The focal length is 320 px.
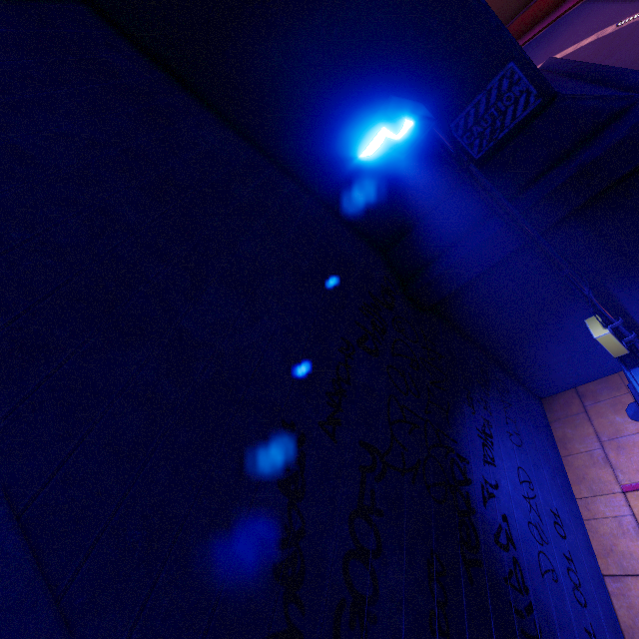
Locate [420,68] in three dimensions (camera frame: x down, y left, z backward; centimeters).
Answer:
(-310, -125, -395)

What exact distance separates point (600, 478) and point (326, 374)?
5.10 meters

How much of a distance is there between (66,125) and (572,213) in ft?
19.2

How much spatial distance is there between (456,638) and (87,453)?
10.4ft

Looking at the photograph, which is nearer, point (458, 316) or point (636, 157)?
point (636, 157)

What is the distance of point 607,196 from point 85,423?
5.86 m

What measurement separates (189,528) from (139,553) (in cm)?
27

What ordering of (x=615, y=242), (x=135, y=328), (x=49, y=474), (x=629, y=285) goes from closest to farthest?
(x=49, y=474)
(x=135, y=328)
(x=615, y=242)
(x=629, y=285)

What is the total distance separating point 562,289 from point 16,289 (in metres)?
6.40

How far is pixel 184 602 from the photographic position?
1746 millimetres

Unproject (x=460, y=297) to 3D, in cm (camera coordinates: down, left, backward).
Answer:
(-38, -240, -542)

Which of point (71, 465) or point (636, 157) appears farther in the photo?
point (636, 157)

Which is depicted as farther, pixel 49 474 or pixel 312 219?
pixel 312 219

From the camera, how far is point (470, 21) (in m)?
3.59

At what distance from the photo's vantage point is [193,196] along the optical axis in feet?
11.5

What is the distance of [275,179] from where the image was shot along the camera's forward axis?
15.7 feet

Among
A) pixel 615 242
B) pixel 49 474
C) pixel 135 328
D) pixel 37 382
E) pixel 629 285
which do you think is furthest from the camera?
pixel 629 285

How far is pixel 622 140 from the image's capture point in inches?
135

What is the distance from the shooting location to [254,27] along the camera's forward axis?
13.3 feet

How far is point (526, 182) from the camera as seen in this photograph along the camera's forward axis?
13.6 ft

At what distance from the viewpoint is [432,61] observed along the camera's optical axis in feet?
12.7

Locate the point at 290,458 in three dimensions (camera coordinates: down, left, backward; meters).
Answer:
(1.12, 0.24, -2.56)

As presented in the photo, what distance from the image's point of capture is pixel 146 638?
1594 mm
